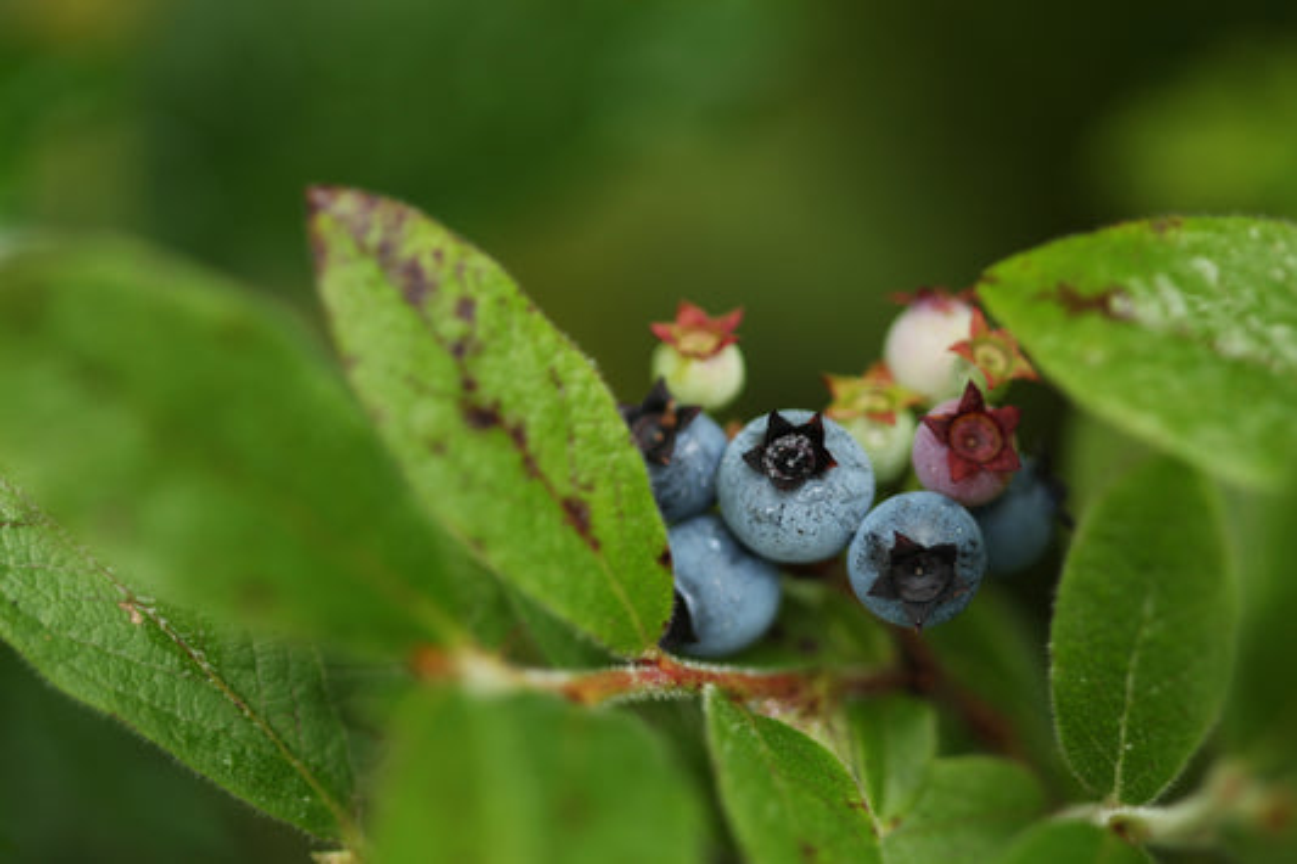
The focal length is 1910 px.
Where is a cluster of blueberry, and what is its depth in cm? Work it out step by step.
Location: (838, 475)
Opposite edges: (658, 500), (1032, 461)
Span in pixels = √((1032 − 658)² + (500 − 461)²) = 376 px
Actual span ≈ 2.2 cm
Depth = focal length × actual span / span in pixels = 1910 × 2.2 / 376 = 11.2 cm
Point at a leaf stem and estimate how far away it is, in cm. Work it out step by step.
Location: (660, 682)
Opposite edges: (412, 663), (908, 687)
Span in pixels = √((908 − 412)² + (687 − 663)²) = 497 px
Actual span ≈ 2.7 cm
Depth = focal length × actual span / span in pixels = 1910 × 2.7 / 497 = 10.4 cm
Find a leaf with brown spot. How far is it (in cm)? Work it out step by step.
Location: (495, 417)
Opposite edges: (324, 188), (655, 641)
Span in pixels = √((655 − 324)² + (641 − 188)²) = 561 px
Actual span ≈ 2.8 cm
Depth = focal length × actual span / span in pixels = 1910 × 2.8 / 561 = 9.5 cm
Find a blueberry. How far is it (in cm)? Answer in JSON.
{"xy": [794, 487], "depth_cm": 10.6}
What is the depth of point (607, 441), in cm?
9.9
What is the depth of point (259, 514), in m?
0.084
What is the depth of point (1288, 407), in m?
0.091
